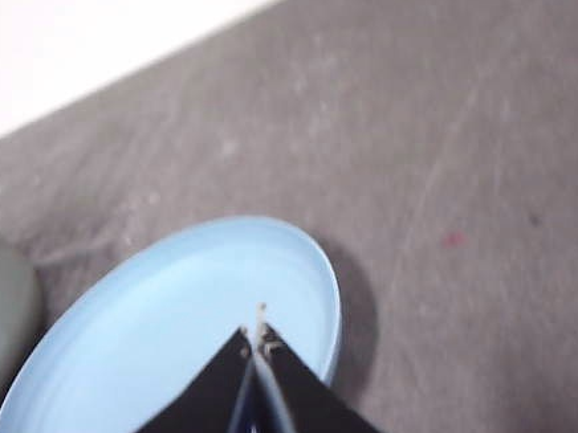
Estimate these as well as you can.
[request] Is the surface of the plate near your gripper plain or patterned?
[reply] Plain
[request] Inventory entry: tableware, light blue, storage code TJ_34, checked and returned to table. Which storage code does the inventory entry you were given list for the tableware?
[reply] TJ_34
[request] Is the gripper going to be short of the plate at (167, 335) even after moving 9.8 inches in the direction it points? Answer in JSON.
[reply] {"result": false}
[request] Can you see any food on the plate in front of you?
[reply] No, none visible
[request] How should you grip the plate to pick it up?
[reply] Pinch its rim and keep it level
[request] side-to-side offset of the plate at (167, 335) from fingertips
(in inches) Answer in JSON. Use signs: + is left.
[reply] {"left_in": 1.9}
